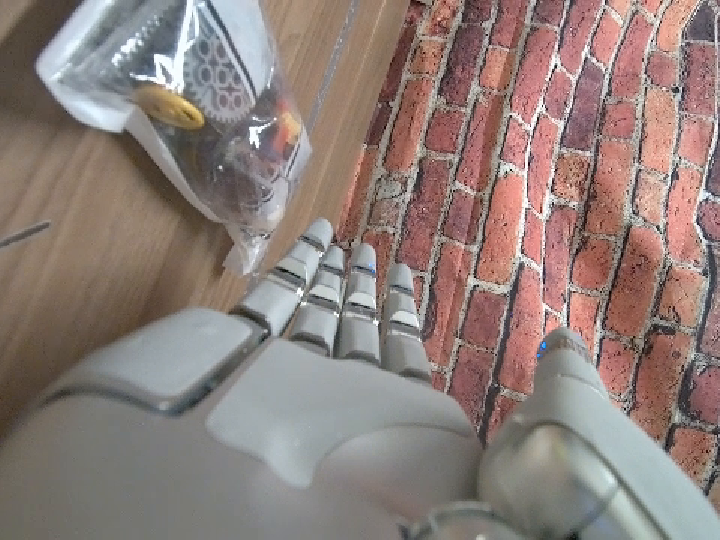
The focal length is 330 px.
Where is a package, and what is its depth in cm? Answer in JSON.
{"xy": [159, 68], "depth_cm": 11.2}
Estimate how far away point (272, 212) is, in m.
0.201
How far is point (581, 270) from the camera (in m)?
0.600
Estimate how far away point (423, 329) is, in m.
0.546
